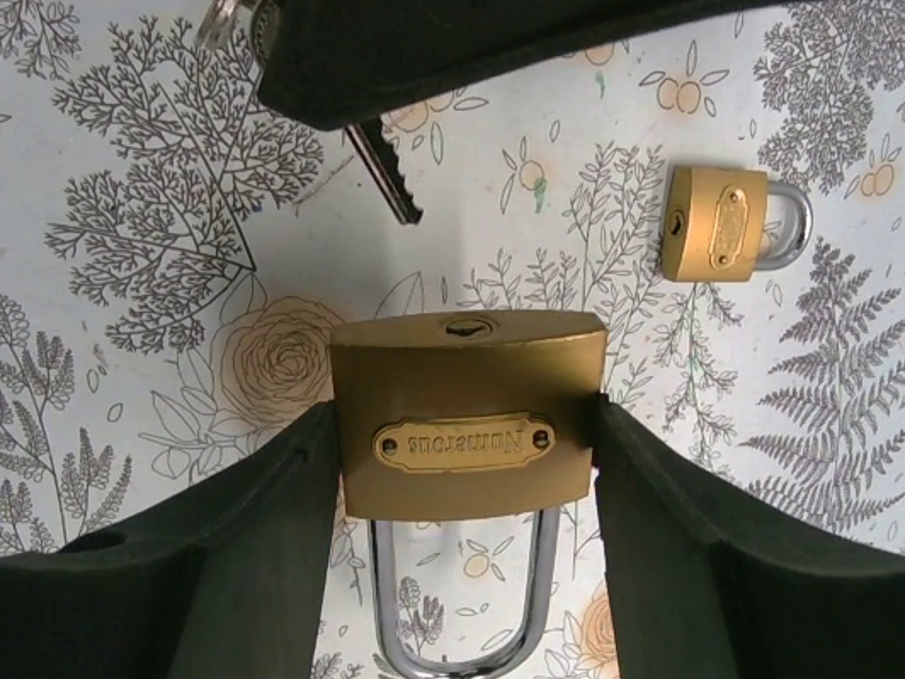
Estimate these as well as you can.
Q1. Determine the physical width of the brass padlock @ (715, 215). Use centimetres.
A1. 3.6

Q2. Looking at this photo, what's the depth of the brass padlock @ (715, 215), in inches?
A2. 8.3

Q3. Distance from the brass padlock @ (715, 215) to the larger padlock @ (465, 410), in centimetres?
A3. 11.9

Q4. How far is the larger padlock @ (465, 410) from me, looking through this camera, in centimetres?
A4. 13.7

